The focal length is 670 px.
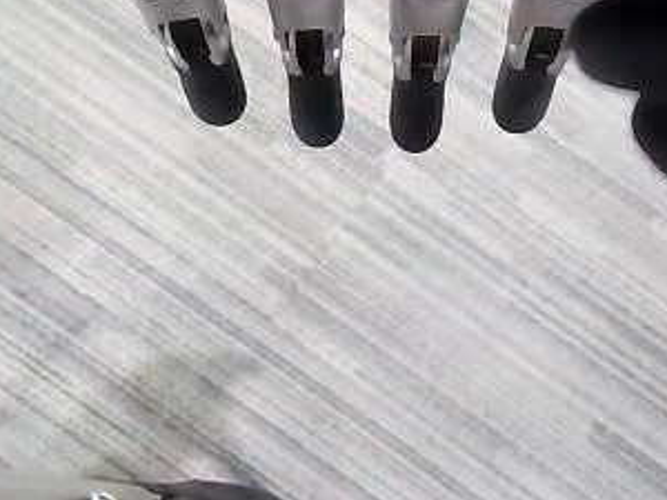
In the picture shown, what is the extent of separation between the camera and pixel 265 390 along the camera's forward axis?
564mm

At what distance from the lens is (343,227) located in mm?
621

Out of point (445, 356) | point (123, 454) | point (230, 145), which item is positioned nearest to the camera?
point (123, 454)

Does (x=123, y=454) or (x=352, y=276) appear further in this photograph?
(x=352, y=276)

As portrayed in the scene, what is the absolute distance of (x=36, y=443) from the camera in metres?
0.531

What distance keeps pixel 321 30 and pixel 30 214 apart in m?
0.511

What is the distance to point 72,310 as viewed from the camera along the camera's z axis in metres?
0.570

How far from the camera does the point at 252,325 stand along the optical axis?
581 millimetres

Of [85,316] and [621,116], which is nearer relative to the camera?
[85,316]

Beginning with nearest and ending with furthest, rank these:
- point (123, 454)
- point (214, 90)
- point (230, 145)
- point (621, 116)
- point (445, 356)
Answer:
point (214, 90)
point (123, 454)
point (445, 356)
point (230, 145)
point (621, 116)

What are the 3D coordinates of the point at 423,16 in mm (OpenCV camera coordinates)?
(19, -47, 139)

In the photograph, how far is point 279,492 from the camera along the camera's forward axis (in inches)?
21.12

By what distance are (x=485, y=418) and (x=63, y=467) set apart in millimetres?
342

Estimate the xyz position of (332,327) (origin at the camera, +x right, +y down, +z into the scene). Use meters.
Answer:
(0.000, 0.068, 0.588)

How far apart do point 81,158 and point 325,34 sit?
0.515 m

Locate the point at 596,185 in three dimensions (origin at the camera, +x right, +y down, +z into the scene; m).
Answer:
(0.266, -0.065, 0.666)

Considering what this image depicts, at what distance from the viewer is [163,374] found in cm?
56.0

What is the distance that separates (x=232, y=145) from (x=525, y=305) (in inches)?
12.15

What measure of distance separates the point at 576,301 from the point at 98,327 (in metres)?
0.425

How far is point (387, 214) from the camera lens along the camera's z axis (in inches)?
24.82

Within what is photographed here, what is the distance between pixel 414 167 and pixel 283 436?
279 mm

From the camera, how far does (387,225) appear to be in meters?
0.626

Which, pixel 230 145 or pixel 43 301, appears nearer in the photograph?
pixel 43 301
